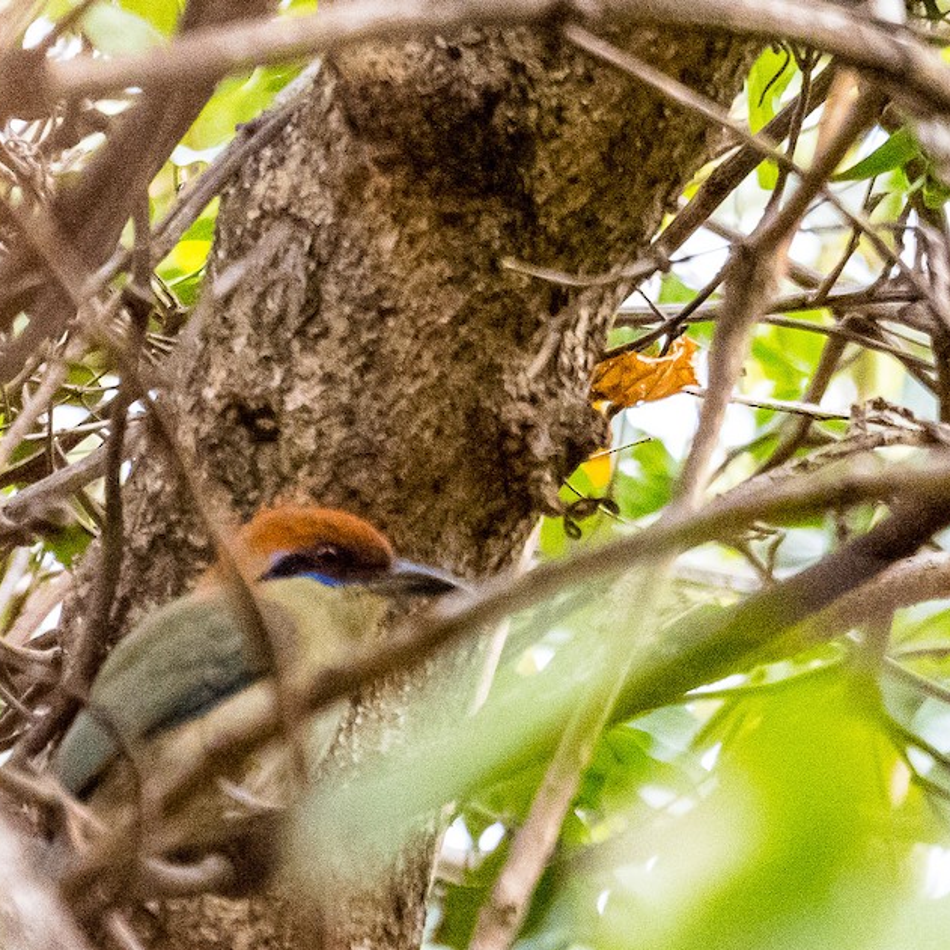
Query: The bird is how far from the camera?
Result: 32.3 inches
Query: Estimate how far from the lens the tree trunk @ column 396, row 428 is.
Result: 26.7 inches
Query: Quick one: depth of the surface at column 473, row 515?
Result: 27.4 inches
Query: Is the surface at column 363, row 455 out past 10 inches from the camera? (yes/no)
Result: Yes
Query: Length of the straight line joining the tree trunk @ column 396, row 428 and the bird @ column 228, row 663?
Result: 6.3 inches
Query: Along the viewing direction, how far away is the surface at column 434, row 298?
Result: 26.4 inches
Query: Along the viewing direction, how far away is the surface at column 374, row 252?
Result: 26.4 inches
